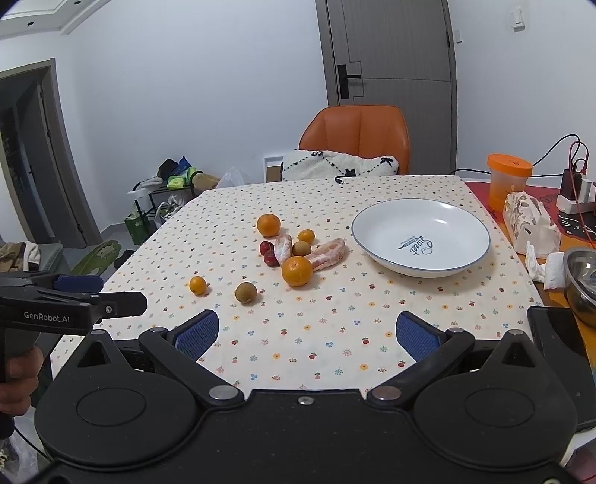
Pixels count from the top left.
To bring the white bowl @ (417,237) to the horizontal middle of the image, push it to the left.
The side of the image the kiwi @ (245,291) must move toward to reach the white bowl @ (417,237) is the right.
Shifting the white bowl @ (417,237) onto where the larger orange @ (297,269) is means going, along the camera's axes, 0.185 metres left, 0.042 metres down and 0.068 metres back.
